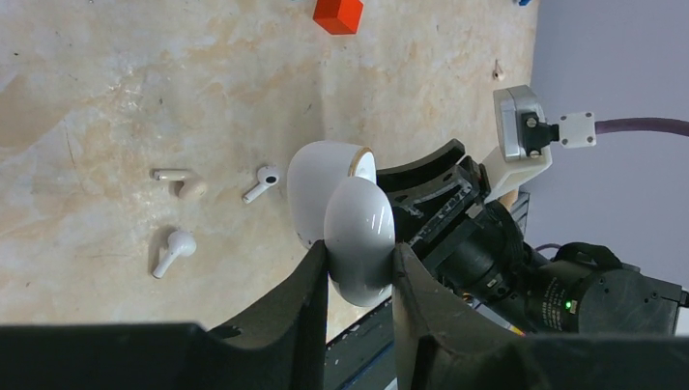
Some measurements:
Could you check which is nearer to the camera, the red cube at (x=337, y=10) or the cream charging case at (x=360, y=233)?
the cream charging case

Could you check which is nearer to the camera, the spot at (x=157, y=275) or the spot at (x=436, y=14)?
the spot at (x=157, y=275)

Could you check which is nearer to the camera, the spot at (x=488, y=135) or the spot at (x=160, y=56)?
the spot at (x=160, y=56)

